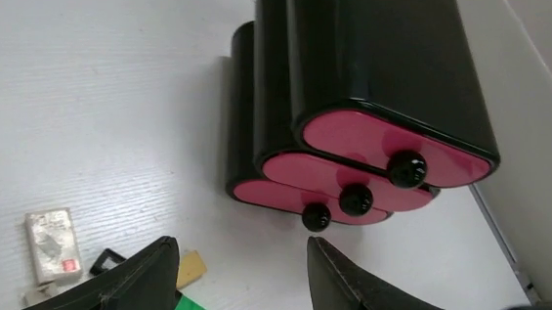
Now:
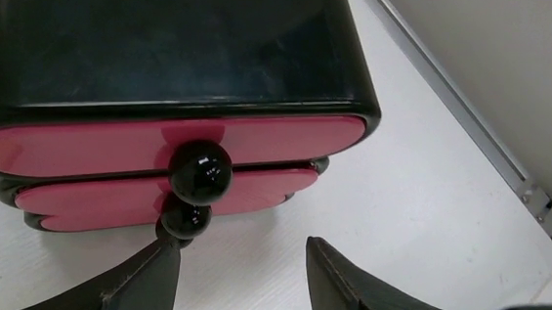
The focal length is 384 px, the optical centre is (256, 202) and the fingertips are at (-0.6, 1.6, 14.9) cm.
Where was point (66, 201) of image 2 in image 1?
[287, 171]
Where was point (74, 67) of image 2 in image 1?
[382, 88]
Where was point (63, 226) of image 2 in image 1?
[245, 193]
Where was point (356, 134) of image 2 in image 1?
[481, 173]
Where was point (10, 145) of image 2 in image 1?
[335, 121]
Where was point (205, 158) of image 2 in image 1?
[416, 160]
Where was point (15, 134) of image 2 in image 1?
[348, 115]
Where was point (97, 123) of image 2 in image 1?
[384, 121]
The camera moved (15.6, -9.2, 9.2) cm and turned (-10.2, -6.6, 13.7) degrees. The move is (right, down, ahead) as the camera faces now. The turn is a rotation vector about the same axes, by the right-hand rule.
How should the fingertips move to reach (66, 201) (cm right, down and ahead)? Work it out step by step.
Same point in image 1: (287, 171)
Lens distortion: small
Without the rotation = (287, 171) rotated by (10.2, 6.6, -13.7) degrees = (316, 88)
Parallax in x = 316 - 66 = 250 px
Pixels from centre = 316 - 256 = 60 px
Depth = (focal length * move right - pixels from centre * move ahead) / parallax = (384 * 15.6 - 60 * 9.2) / 250 = (5990.4 - 552) / 250 = 5438.4 / 250 = 21.8 cm
Right of the camera = (x - centre x) * depth / focal length = (66 - 256) * 21.8 / 384 = -10.8 cm
Down from the camera = (y - centre y) * depth / focal length = (201 - 202) * 21.8 / 384 = -0.1 cm
From the fingertips = (right, down, depth) - fingertips = (-10.8, -0.1, 21.8) - (-0.6, 1.6, 14.9) = (-10.2, -1.7, 6.9) cm
Is that point where the fingertips would close? no
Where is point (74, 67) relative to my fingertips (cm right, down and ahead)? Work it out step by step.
Same point in image 1: (382, 88)
Lens distortion: small
Without the rotation = (382, 88) rotated by (10.2, 6.6, -13.7) degrees = (402, -35)
Parallax in x = 402 - 74 = 328 px
Pixels from centre = 402 - 256 = 146 px
Depth = (focal length * move right - pixels from centre * move ahead) / parallax = (384 * 15.6 - 146 * 9.2) / 328 = (5990.4 - 1343.2) / 328 = 4647.2 / 328 = 14.2 cm
Right of the camera = (x - centre x) * depth / focal length = (74 - 256) * 14.2 / 384 = -6.7 cm
Down from the camera = (y - centre y) * depth / focal length = (67 - 202) * 14.2 / 384 = -5.0 cm
From the fingertips = (right, down, depth) - fingertips = (-6.7, -5.0, 14.2) - (-0.6, 1.6, 14.9) = (-6.1, -6.6, -0.7) cm
Is that point where the fingertips would close? no
